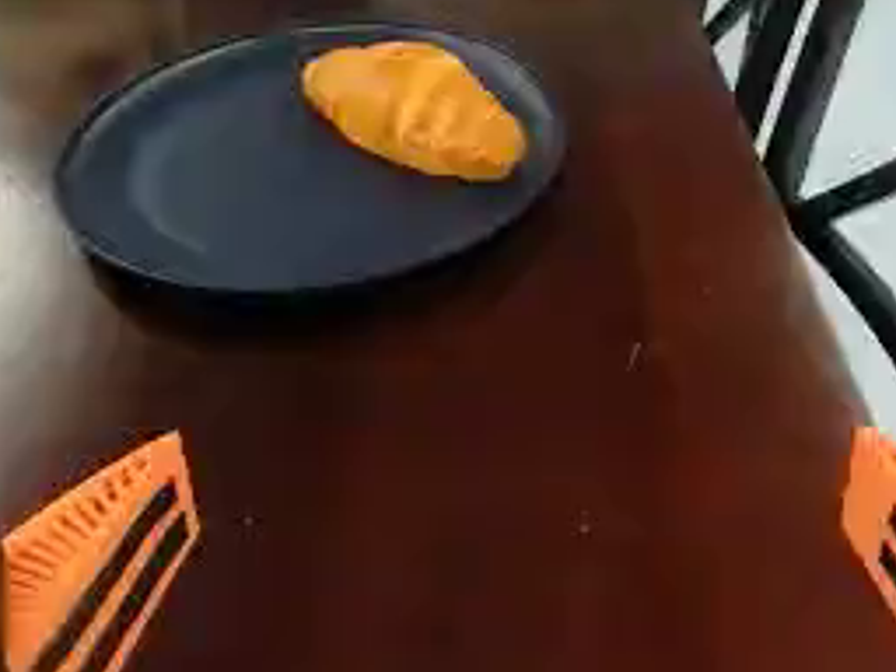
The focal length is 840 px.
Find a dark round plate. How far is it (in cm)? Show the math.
Pixel: (201, 180)
Opposite edges: (57, 197), (559, 125)
Apparent size = sqrt((559 - 57)^2 + (197 - 125)^2) = 507 px
Actual size ≈ 24.9 cm
Distance from the camera = focal length * actual size / apparent size = 840 * 24.9 / 507 = 41.3 cm
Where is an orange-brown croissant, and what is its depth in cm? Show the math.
Pixel: (404, 103)
Opposite edges: (392, 162), (441, 49)
Apparent size = sqrt((441 - 392)^2 + (162 - 49)^2) = 123 px
Actual size ≈ 6.3 cm
Distance from the camera = focal length * actual size / apparent size = 840 * 6.3 / 123 = 43.0 cm
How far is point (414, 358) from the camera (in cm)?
33.5
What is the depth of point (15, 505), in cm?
28.3
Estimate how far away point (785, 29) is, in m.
0.738
